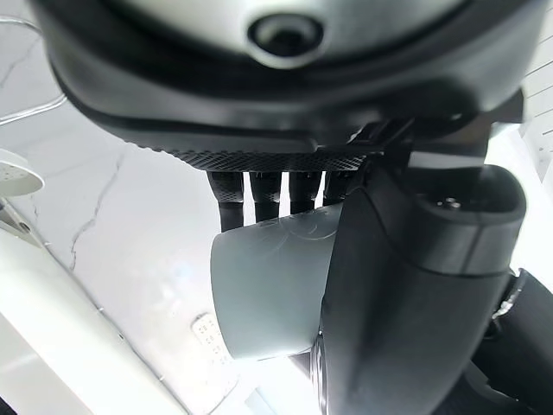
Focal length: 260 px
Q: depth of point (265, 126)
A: About 2.1 in.
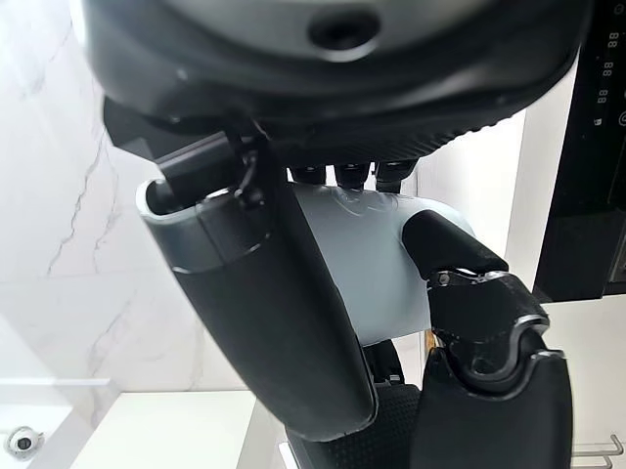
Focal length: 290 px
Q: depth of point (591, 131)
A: About 11.2 in.
